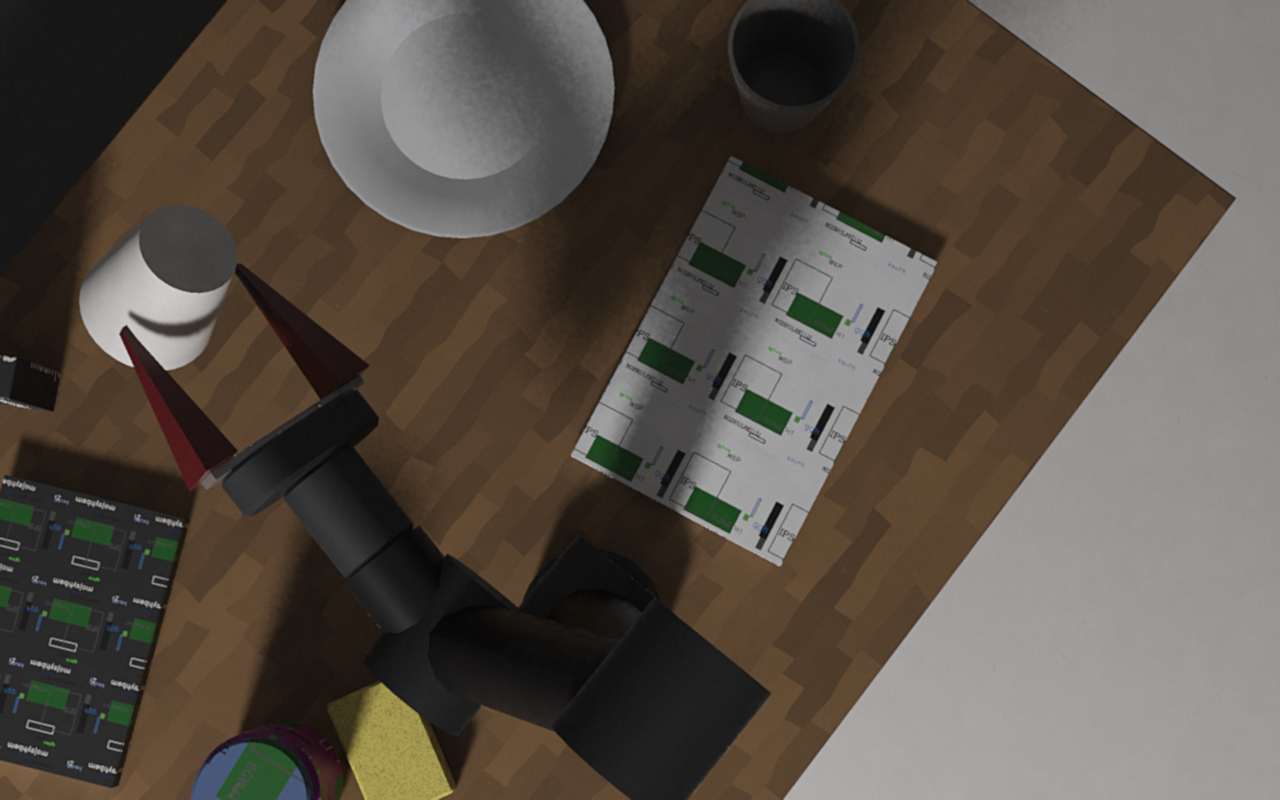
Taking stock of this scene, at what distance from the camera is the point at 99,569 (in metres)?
1.230

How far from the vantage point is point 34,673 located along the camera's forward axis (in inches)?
48.13

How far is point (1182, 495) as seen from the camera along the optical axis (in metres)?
2.082

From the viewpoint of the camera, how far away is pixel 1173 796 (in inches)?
80.53

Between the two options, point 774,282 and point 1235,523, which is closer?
point 774,282

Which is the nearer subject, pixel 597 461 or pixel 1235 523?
pixel 597 461

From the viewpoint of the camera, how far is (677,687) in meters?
0.844

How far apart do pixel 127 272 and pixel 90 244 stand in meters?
0.248

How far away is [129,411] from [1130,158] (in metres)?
0.741

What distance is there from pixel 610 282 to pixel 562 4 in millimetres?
204

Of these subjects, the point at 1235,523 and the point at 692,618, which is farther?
the point at 1235,523

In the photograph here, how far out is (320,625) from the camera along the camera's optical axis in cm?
124.1

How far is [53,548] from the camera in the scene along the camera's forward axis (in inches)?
48.48

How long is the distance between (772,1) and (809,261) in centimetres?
18.5

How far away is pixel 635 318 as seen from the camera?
49.69 inches

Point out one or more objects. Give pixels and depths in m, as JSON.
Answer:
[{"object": "plate", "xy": [463, 108], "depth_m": 1.275}, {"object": "sponge", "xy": [390, 747], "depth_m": 1.205}]

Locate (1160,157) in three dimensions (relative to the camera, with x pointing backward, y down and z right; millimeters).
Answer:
(-1272, -175, 376)

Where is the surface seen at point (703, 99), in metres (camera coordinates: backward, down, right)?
(-1.279, -0.218, 0.046)
